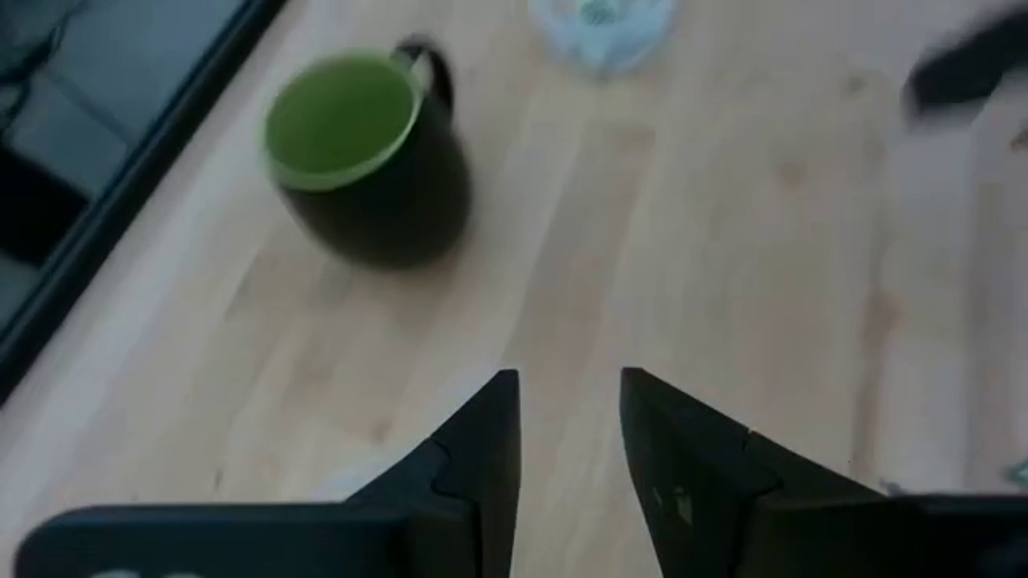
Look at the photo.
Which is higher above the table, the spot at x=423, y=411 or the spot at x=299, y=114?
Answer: The spot at x=299, y=114.
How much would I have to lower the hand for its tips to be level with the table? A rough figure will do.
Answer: Around 18 cm.
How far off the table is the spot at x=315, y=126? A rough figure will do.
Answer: Around 9 cm.
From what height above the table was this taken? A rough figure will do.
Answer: Around 29 cm.
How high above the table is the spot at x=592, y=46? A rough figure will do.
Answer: Around 3 cm.
